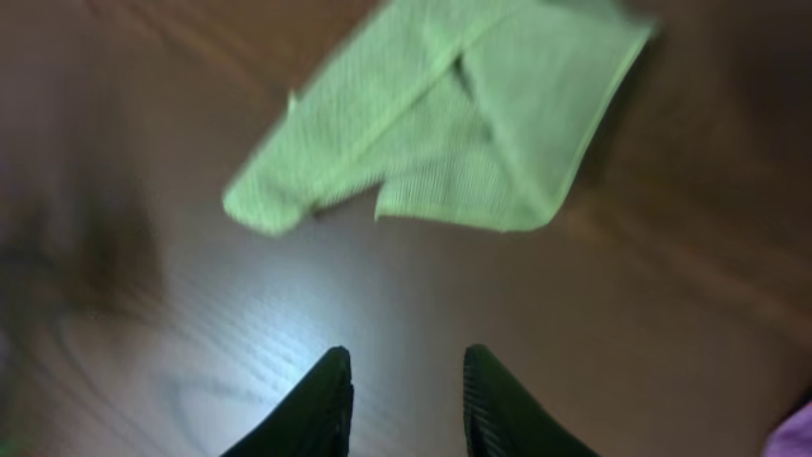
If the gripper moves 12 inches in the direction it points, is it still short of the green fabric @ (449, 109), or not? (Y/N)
N.
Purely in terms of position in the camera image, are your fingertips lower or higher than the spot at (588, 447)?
Higher.
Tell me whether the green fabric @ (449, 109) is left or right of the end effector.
Right.
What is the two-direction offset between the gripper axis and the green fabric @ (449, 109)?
Right: 1.1 inches, up: 1.2 inches.
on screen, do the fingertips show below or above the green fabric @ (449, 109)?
Below.
